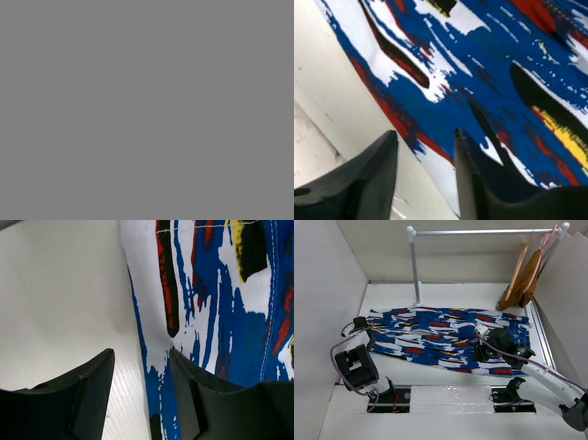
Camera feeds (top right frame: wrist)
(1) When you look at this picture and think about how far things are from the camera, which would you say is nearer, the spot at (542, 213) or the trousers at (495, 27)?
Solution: The spot at (542, 213), by the look of it.
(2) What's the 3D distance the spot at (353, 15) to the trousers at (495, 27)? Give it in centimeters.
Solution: It comes to 13.2 centimeters.
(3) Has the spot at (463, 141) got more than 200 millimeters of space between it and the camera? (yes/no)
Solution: No
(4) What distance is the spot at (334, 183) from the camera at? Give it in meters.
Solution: Somewhere near 0.082 meters.
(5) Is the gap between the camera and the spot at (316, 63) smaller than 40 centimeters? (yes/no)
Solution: Yes
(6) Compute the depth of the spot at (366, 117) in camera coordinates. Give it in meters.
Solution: The camera is 0.284 meters from the spot at (366, 117).
